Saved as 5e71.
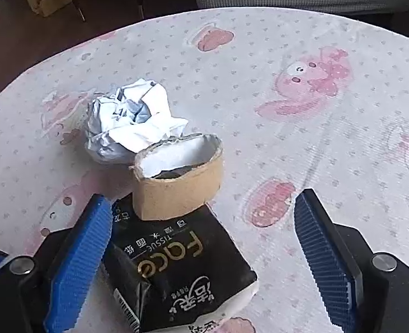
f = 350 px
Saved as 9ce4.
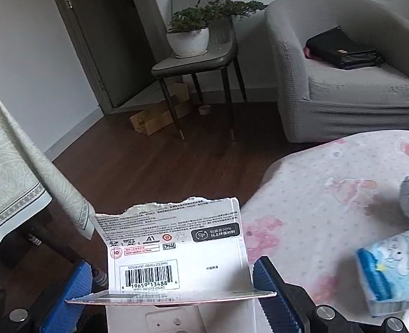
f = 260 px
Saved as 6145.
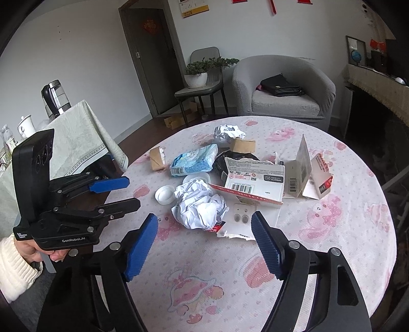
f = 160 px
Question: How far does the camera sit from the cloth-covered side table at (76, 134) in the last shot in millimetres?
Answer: 511

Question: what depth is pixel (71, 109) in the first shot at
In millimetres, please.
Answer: 236

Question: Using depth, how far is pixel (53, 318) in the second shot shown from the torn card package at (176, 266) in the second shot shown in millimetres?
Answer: 68

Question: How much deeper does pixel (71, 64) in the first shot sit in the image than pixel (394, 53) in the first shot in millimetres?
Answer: 50

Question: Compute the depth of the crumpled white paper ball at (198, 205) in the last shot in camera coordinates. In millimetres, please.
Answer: 155

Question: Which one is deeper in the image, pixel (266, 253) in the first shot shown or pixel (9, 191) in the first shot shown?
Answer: pixel (9, 191) in the first shot shown

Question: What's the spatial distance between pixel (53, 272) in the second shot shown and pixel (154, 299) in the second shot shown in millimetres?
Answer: 1051

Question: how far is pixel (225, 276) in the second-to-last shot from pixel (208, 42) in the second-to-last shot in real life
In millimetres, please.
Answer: 1400

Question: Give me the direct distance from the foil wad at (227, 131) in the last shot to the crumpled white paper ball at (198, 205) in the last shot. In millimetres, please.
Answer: 144

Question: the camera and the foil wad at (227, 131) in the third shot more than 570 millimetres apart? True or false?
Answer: false

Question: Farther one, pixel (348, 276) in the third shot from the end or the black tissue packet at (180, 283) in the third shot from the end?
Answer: black tissue packet at (180, 283) in the third shot from the end

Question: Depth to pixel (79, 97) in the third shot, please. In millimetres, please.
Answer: 1265

